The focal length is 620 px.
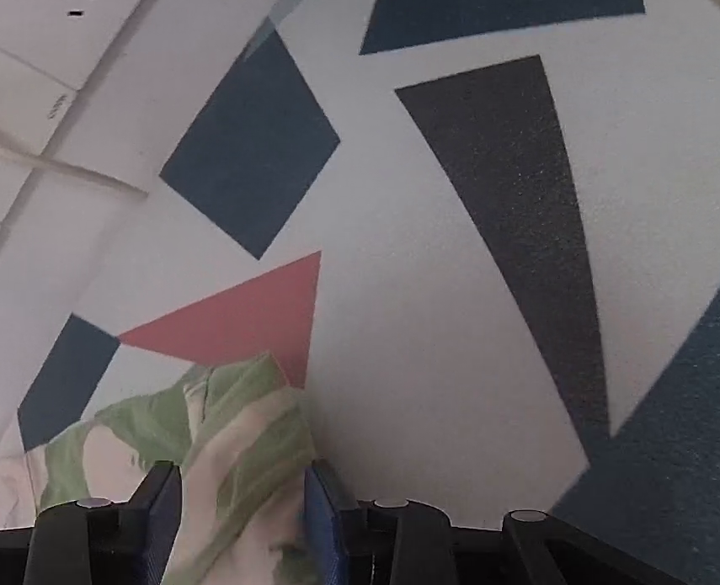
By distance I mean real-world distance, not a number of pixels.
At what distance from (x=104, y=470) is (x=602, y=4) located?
268mm

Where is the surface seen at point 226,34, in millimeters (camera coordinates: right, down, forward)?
(-70, -147, 332)

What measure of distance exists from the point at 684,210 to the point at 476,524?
10.4 cm

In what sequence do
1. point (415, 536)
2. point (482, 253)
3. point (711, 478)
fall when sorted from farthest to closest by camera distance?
1. point (482, 253)
2. point (711, 478)
3. point (415, 536)

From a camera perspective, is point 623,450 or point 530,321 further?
point 530,321

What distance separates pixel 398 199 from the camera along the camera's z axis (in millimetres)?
225

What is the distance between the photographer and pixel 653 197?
6.57 inches

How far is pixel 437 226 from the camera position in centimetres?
21.1

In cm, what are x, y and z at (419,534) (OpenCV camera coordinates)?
(1.0, 3.4, 8.7)

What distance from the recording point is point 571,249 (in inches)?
7.02

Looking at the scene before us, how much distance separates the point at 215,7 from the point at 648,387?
29.2 cm

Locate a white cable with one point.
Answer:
(51, 161)

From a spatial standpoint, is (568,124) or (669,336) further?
(568,124)

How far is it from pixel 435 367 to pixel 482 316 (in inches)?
0.83

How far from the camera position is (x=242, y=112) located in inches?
12.09

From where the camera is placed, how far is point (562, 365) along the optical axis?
0.549 ft

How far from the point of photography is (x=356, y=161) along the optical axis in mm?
244

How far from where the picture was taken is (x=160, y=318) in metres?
0.289
